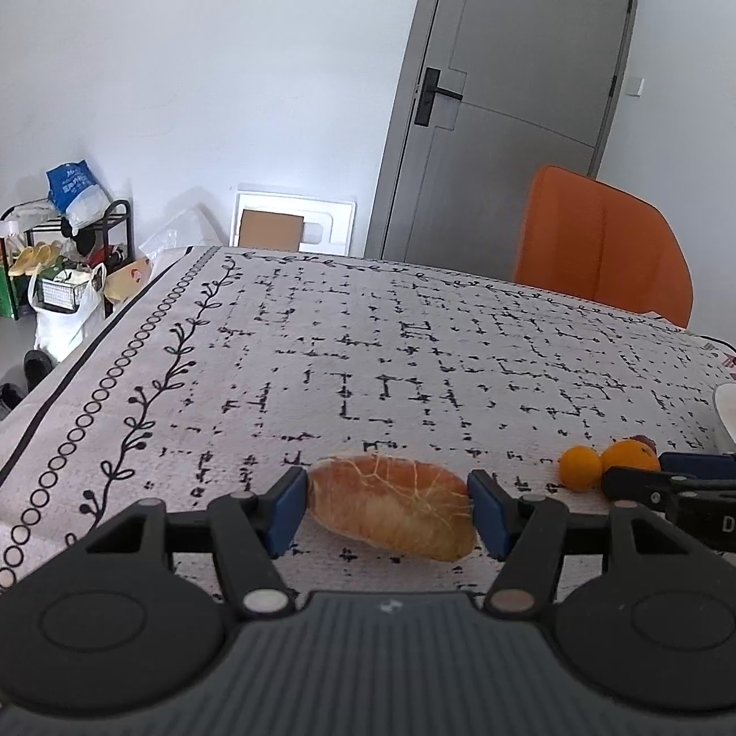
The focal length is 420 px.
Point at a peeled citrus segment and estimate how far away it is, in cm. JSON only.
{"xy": [394, 504], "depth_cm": 13.3}
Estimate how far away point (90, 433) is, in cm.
17.2
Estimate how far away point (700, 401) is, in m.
0.334
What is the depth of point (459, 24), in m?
1.125
